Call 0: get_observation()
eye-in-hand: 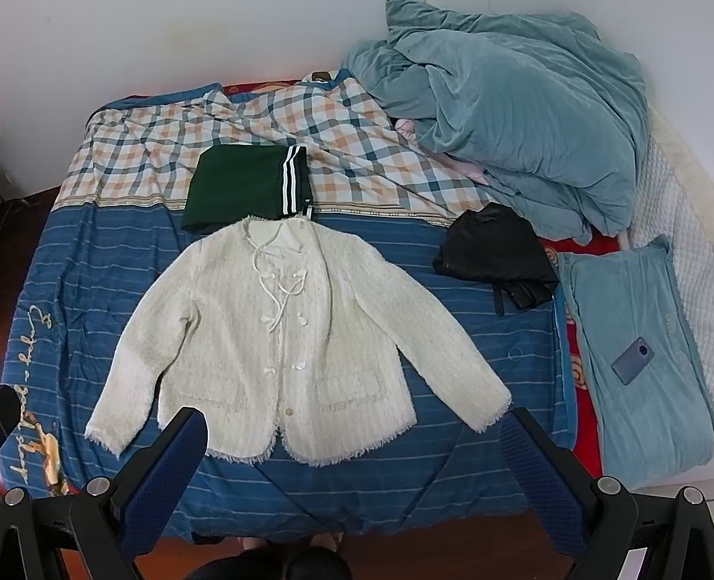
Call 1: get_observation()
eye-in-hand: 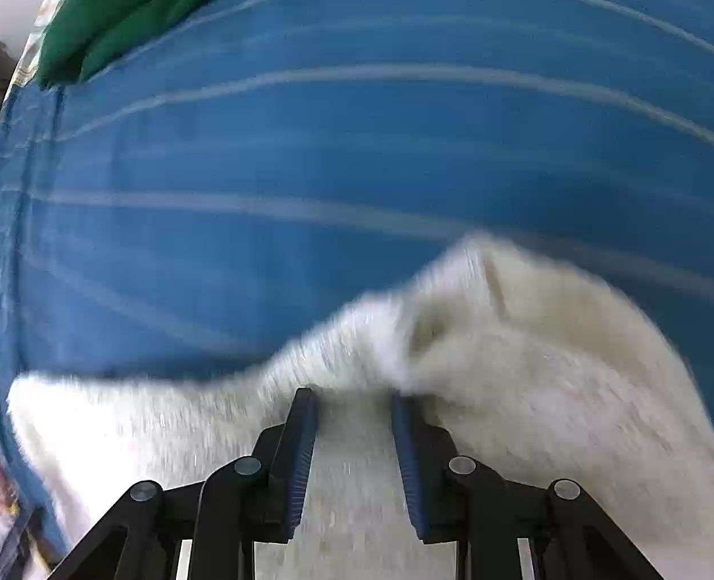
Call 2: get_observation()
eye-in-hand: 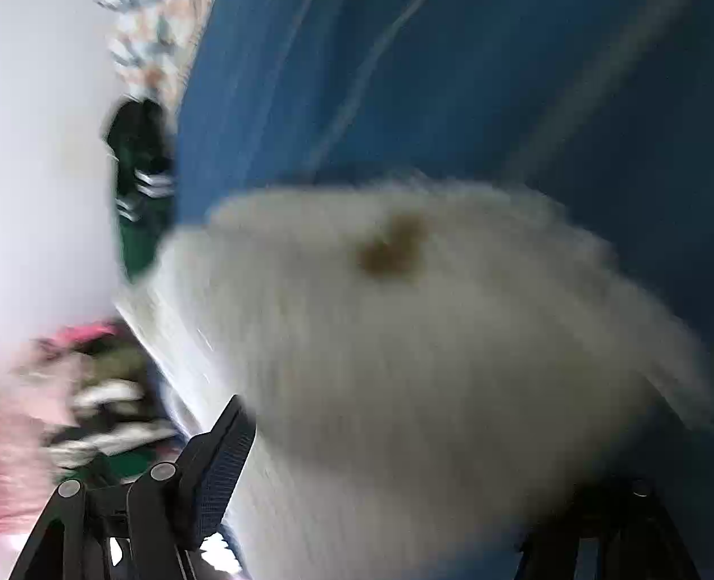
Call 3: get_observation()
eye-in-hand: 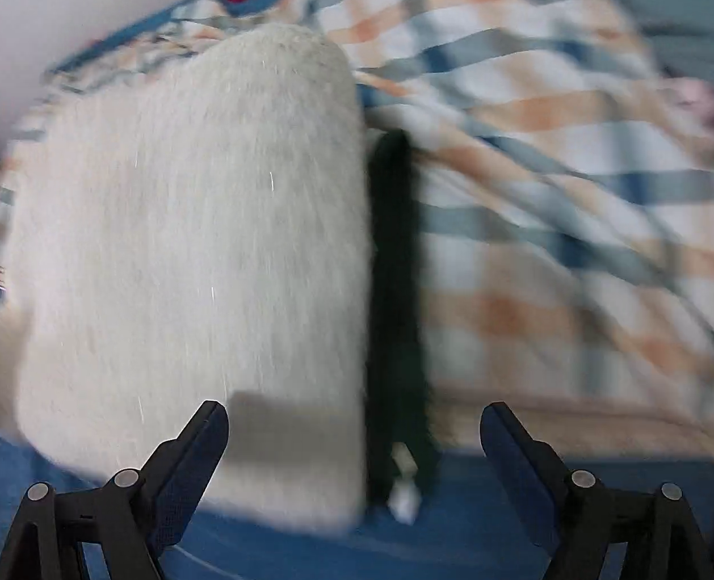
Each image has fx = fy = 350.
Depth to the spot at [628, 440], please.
Around 0.158 meters.

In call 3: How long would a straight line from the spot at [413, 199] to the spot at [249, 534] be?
That's roughly 0.267 meters.

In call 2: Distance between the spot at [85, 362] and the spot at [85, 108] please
They're about 1.561 meters apart.

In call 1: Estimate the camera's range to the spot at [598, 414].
Somewhere near 0.082 meters.

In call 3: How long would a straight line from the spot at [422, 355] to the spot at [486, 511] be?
0.116 meters

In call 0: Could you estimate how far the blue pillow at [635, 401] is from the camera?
Roughly 0.656 meters from the viewpoint.

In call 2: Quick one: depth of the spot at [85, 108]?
I'd say 0.706 meters.

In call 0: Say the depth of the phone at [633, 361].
0.708 meters or so.

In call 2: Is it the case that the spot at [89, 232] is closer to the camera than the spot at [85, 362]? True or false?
True.

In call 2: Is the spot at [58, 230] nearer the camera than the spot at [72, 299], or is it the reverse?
Going with the spot at [58, 230].

